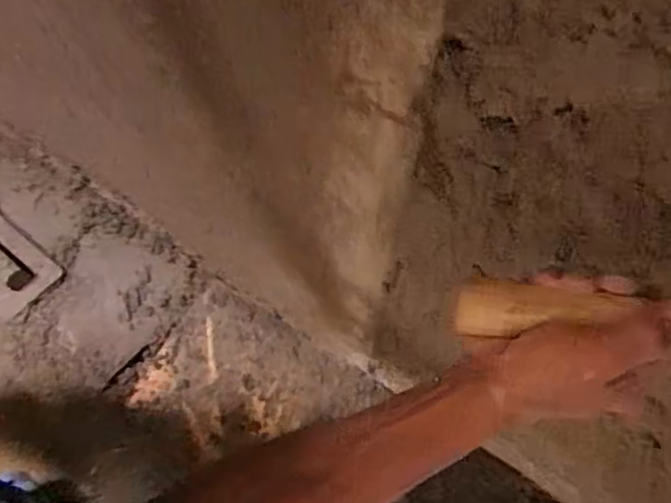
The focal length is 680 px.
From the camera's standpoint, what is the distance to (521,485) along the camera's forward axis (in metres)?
1.220

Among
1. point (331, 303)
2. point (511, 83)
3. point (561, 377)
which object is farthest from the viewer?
point (331, 303)

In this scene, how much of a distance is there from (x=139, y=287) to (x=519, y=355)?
3.590ft

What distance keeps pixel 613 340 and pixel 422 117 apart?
0.227 meters

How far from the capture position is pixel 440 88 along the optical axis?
0.468m

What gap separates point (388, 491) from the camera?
391 millimetres

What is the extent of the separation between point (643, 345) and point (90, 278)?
1.196m

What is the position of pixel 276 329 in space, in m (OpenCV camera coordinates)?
(-0.112, 0.150, 1.313)

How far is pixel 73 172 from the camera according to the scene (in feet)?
4.593

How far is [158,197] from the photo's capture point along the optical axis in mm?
1387

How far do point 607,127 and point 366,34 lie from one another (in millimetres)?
172

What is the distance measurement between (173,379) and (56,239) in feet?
1.233

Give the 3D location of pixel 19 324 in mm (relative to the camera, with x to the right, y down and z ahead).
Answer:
(-609, 140, 1338)

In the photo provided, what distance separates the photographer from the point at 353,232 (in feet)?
2.447

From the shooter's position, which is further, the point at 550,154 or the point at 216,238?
the point at 216,238

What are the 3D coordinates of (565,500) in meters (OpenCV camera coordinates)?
(0.390, 0.422, 1.144)

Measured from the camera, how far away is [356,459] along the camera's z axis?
0.393 m

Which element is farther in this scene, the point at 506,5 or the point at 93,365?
the point at 93,365

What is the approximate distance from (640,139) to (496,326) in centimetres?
13.8

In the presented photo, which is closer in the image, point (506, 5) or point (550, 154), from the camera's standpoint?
point (506, 5)

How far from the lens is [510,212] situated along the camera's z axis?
0.539 meters

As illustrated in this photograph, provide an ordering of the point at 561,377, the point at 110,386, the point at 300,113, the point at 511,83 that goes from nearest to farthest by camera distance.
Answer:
the point at 561,377 → the point at 511,83 → the point at 300,113 → the point at 110,386

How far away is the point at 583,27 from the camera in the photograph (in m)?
0.352
